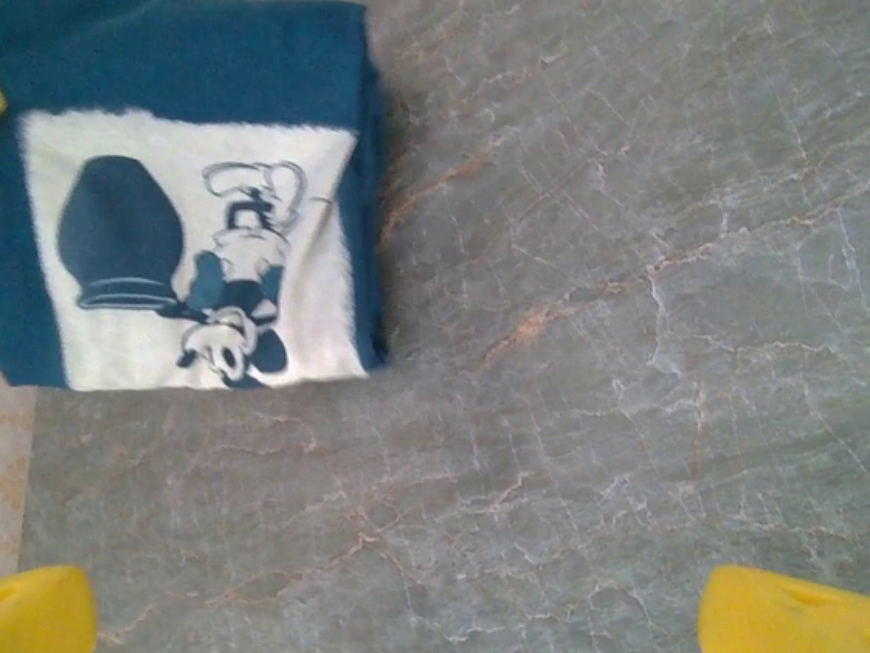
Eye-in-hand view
To get my fingers lined up with the blue cloth located at (186, 62), which way and how far do I move sideways in mm? -> Left by 97 mm
what's the forward distance to the blue cloth located at (186, 62) from the fingertips along the tool axis
Report lengths in mm. -> Roughly 245 mm
In the end effector frame, what up/down move lines me up with the blue cloth located at (186, 62) in mm? -> Up by 77 mm
